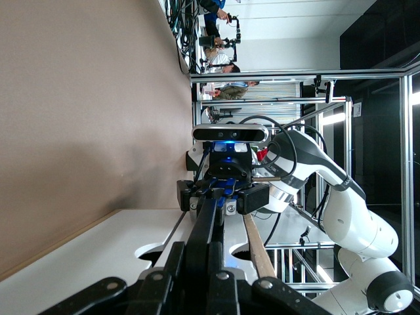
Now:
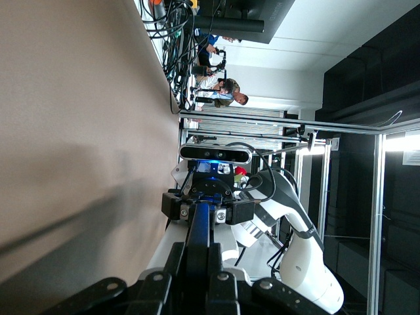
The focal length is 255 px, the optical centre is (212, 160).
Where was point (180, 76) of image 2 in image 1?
[186, 35]
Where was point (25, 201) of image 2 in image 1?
[29, 58]
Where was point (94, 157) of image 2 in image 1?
[100, 63]
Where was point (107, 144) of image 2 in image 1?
[113, 59]
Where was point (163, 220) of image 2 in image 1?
hidden
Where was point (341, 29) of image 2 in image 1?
out of view
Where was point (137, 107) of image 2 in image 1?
[142, 41]
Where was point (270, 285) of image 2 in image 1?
on the gripper
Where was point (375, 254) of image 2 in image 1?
[407, 206]
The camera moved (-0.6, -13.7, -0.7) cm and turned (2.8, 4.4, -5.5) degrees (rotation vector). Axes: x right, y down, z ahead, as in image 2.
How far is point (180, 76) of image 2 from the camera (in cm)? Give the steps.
Same point in image 1: (186, 35)
Lens distortion: small
Without the rotation = (186, 35) rotated by (-2.8, -4.4, 5.5) degrees = (178, 46)
Disparity in y = 46 - 76 = -30 px
Pixels from centre = 46 - 160 = -114 px
Depth = (focal length · move down - pixels from centre · move ahead) / disparity = (255 · (-13.7) - (-114) · (-0.7)) / (-30) = (-3493.5 - 79.8) / (-30) = -3573.3 / (-30) = 119.1 cm
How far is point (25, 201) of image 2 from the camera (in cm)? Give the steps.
Same point in image 1: (29, 58)
Lens distortion: small
Without the rotation = (29, 58) rotated by (-2.8, -4.4, 5.5) degrees = (13, 48)
Disparity in y = 48 - 201 = -153 px
Pixels from centre = 48 - 160 = -112 px
Depth = (focal length · move down - pixels from centre · move ahead) / disparity = (255 · (-13.7) - (-112) · (-0.7)) / (-153) = (-3493.5 - 78.4) / (-153) = -3571.9 / (-153) = 23.3 cm
